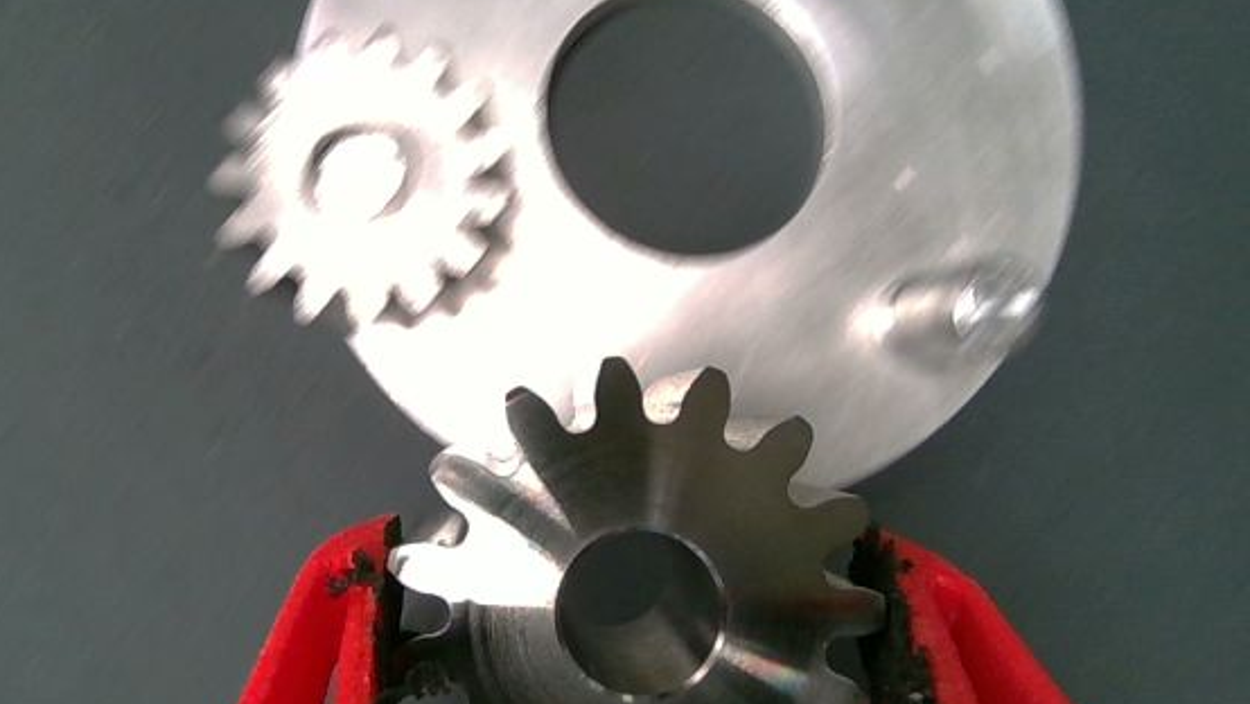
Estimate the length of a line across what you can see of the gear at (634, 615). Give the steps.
True size ≈ 3.7 cm
Endpoints: (433, 660), (829, 573)
Size in pixels = √((829 - 433)² + (660 - 573)²) = 405 px
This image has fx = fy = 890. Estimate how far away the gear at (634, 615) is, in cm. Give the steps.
Depth = focal length × true size / size in pixels = 890 × 3.7 / 405 = 8.1 cm
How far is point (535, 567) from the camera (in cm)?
8.0
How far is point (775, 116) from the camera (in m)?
0.160
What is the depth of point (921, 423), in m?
0.156
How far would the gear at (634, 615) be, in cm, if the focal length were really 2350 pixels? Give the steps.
Depth = focal length × true size / size in pixels = 2350 × 3.7 / 405 = 21.5 cm
